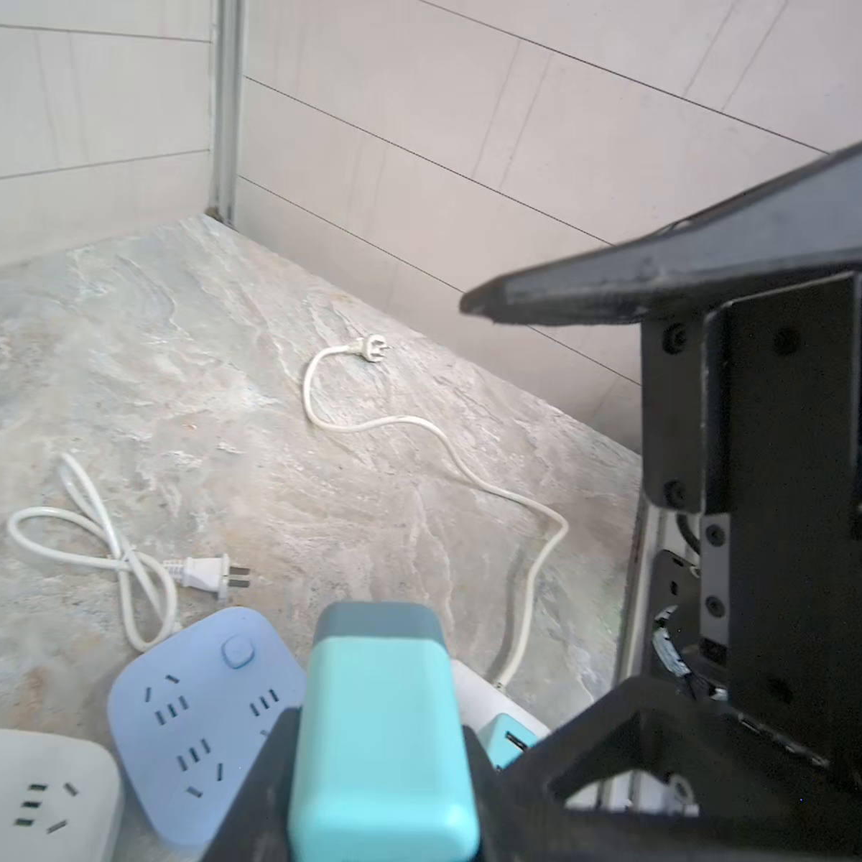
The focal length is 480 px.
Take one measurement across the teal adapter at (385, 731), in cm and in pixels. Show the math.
Physical size ≈ 2.6 cm
Edge pixels: (299, 731), (462, 731)
Size in pixels = 462 − 299 = 163 px
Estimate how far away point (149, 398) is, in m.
0.453
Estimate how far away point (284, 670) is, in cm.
28.7
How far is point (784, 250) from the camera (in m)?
0.079
